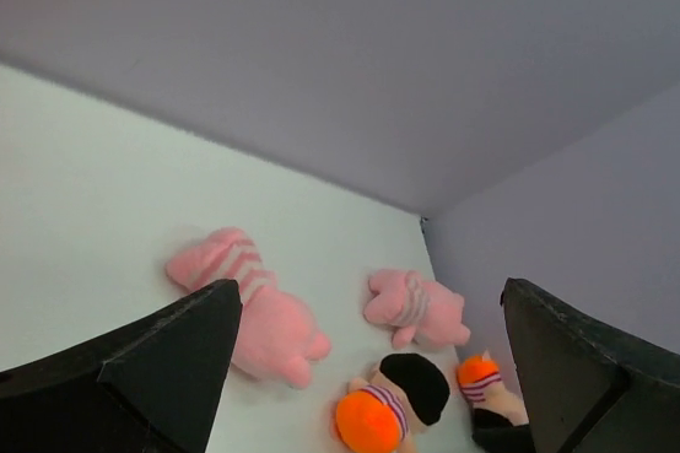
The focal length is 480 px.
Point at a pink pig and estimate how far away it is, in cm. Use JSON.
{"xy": [426, 312], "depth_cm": 77.2}
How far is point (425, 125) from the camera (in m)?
0.740
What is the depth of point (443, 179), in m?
0.920
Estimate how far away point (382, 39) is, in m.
0.557
